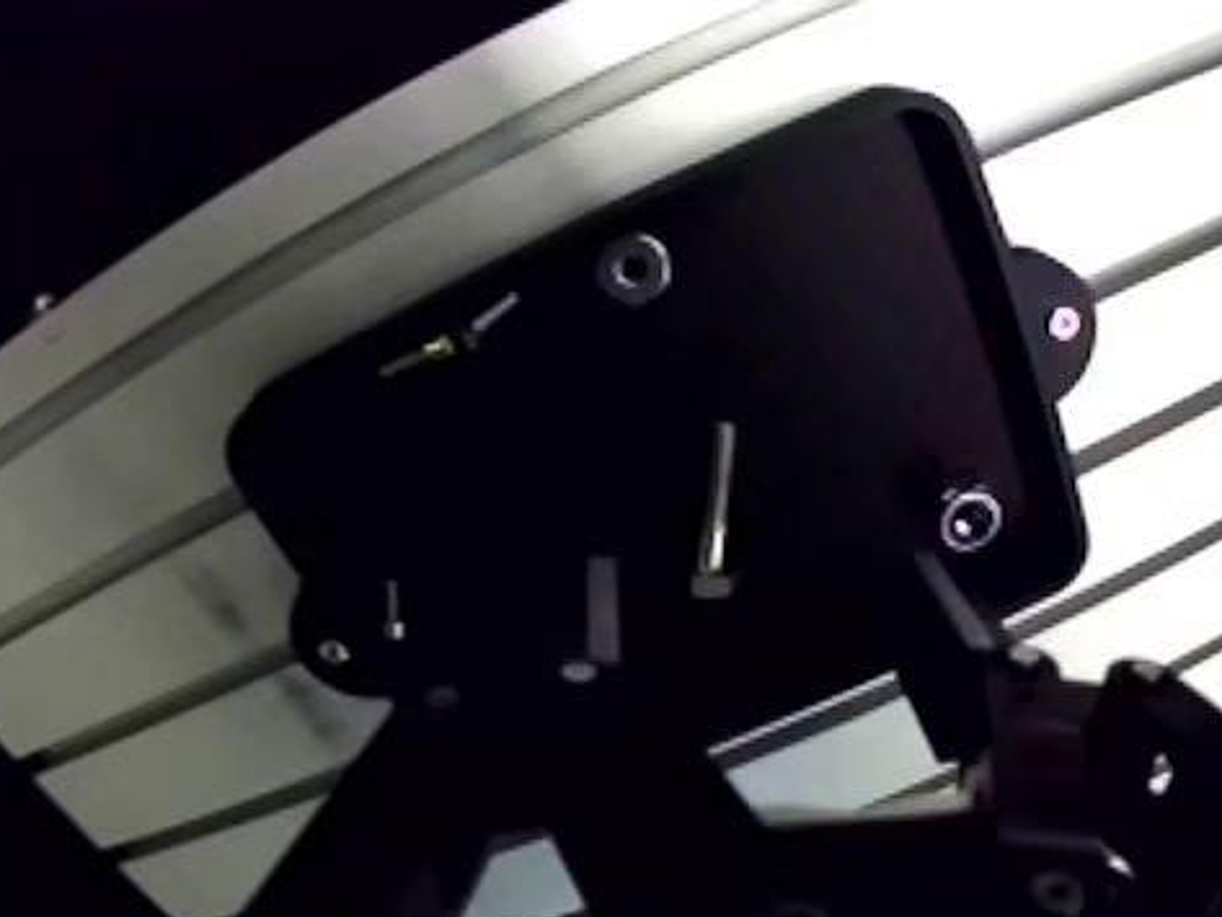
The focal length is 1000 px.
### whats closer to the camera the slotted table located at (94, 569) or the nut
The nut.

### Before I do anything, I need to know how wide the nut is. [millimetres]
18 mm.

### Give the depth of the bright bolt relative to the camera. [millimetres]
254 mm.

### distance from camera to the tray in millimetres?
237 mm.

